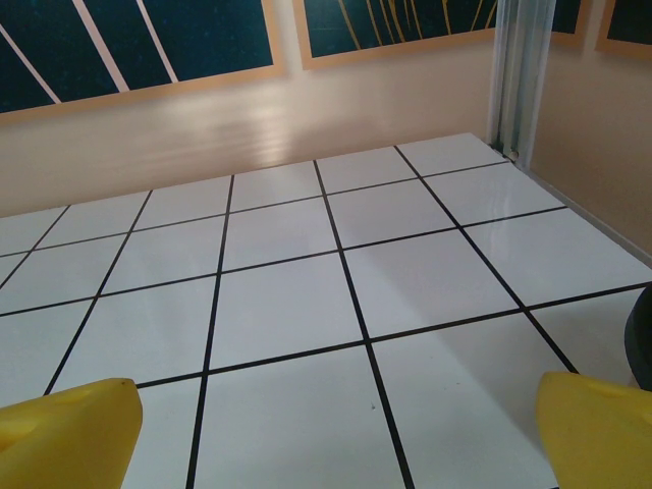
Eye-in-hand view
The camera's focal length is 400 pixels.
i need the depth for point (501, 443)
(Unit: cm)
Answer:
Estimated at 18 cm.
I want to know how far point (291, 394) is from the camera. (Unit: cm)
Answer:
About 22 cm.
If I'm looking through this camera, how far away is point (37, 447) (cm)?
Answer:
Around 6 cm.
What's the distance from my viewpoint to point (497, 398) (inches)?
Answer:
It's about 8 in away.
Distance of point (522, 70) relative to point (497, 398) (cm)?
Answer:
approx 40 cm
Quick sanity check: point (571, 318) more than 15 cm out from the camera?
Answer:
Yes
